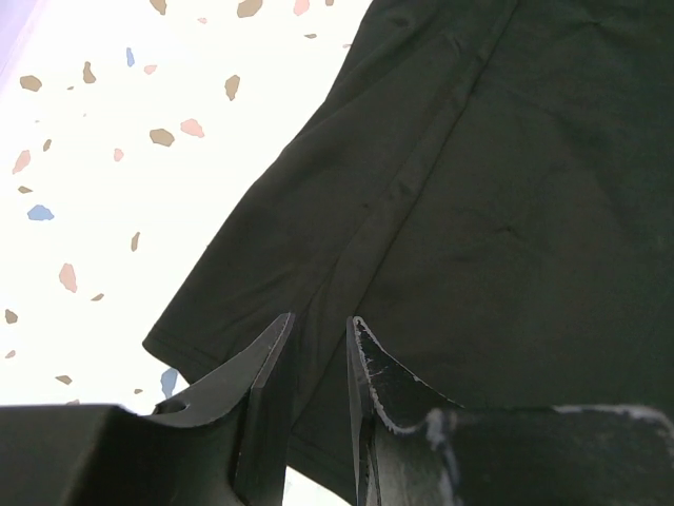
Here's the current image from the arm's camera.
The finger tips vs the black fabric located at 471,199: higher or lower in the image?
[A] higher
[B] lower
[B]
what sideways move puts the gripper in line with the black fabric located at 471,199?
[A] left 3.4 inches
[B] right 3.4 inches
[B]
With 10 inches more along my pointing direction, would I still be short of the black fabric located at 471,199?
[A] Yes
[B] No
[B]
